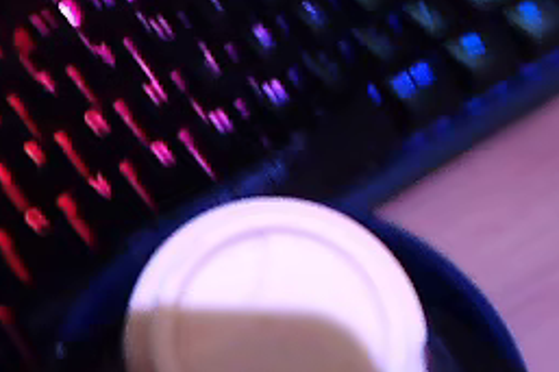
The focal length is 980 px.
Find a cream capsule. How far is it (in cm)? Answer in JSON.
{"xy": [277, 346], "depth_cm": 11.5}
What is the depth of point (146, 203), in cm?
25.7
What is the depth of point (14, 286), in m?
0.243
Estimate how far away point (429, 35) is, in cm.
29.2
